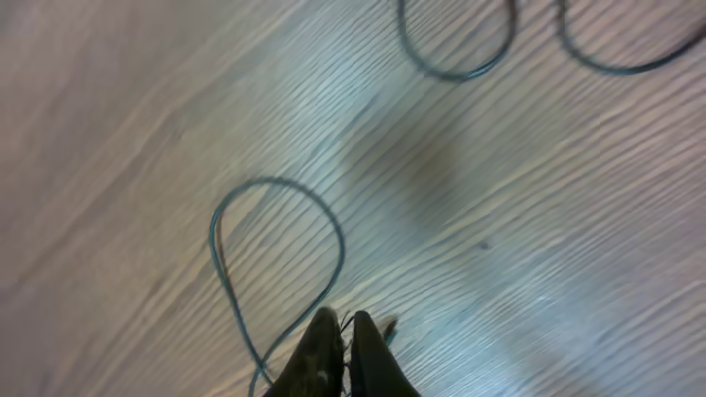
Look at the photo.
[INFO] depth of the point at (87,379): 38 cm
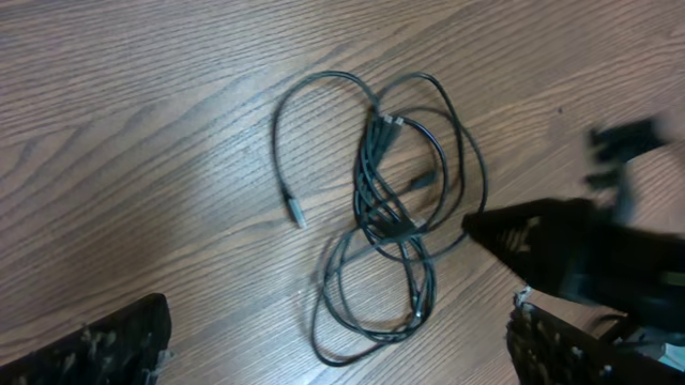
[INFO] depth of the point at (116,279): 28 cm
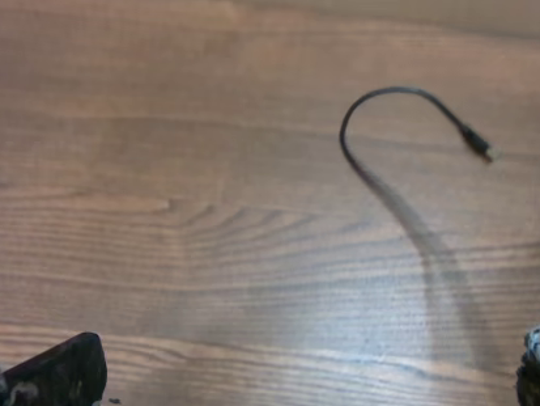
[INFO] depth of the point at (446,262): 38 cm
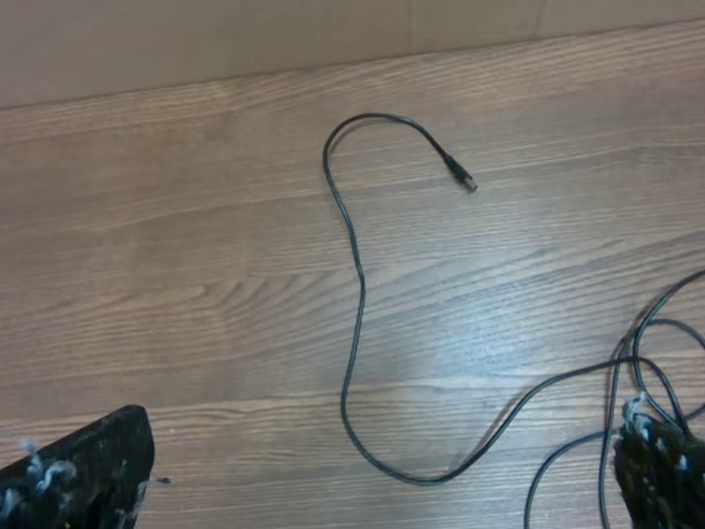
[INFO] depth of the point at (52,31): 52 cm
